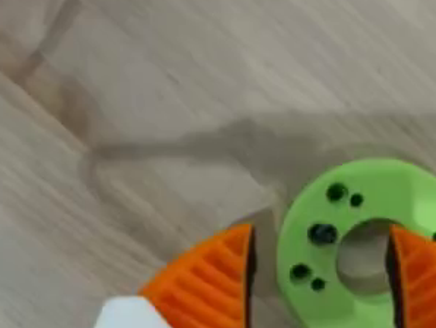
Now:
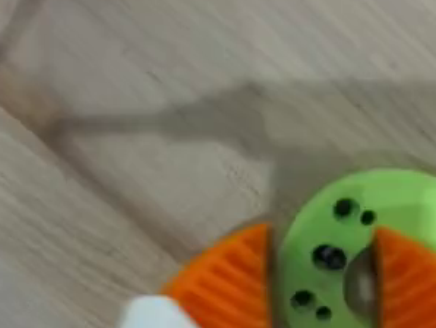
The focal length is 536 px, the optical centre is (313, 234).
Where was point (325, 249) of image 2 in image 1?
[319, 228]
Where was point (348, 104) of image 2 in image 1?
[340, 104]
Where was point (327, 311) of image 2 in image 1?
[320, 282]
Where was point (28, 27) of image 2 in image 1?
[64, 36]
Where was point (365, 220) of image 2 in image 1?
[353, 202]
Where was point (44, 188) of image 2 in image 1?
[74, 175]
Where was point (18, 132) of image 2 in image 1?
[52, 127]
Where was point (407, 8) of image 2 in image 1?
[390, 21]
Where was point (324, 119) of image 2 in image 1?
[319, 116]
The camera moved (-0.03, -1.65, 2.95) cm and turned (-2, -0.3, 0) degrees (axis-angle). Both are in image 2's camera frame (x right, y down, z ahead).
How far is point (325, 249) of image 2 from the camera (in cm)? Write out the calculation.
Same point in image 1: (319, 228)
Lens distortion: small
Without the rotation = (319, 228) rotated by (2, 0.3, 0) degrees = (322, 209)
Parallax in y = 209 - 249 = -40 px
Pixels from centre = 209 - 234 = -25 px
Depth = (focal length · move down - pixels from centre · move ahead) / parallax = (536 · (-1.65) - (-25) · 2.95) / (-40) = (-884.4 - (-73.75)) / (-40) = -810.65 / (-40) = 20.3 cm
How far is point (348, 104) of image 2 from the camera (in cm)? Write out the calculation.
Same point in image 1: (340, 104)
Lens distortion: small
Without the rotation = (340, 104) rotated by (2, 0.3, 0) degrees = (343, 84)
Parallax in y = 84 - 104 = -20 px
Pixels from centre = 84 - 234 = -150 px
Depth = (focal length · move down - pixels from centre · move ahead) / parallax = (536 · (-1.65) - (-150) · 2.95) / (-20) = (-884.4 - (-442.5)) / (-20) = -441.9 / (-20) = 22.1 cm
